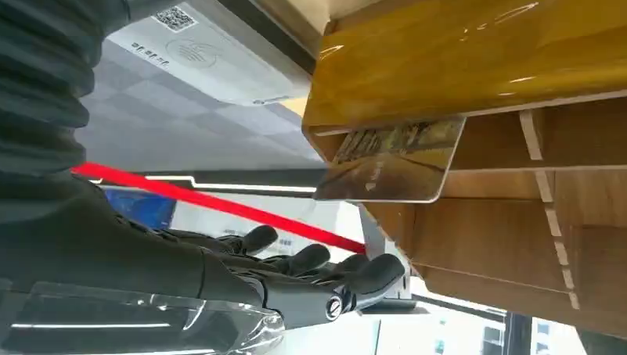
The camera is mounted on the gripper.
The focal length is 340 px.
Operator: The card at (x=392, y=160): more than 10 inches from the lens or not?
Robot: No
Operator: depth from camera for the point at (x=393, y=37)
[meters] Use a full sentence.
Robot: The point at (x=393, y=37) has a depth from the camera of 0.154 meters.
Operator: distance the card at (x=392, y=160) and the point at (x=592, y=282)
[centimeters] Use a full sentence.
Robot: The point at (x=592, y=282) lies at a distance from the card at (x=392, y=160) of about 16.3 centimeters.
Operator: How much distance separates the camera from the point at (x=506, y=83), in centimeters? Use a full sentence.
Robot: Looking through the camera, the point at (x=506, y=83) is about 11.3 centimeters away.
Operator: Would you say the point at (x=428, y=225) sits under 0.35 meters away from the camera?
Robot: Yes
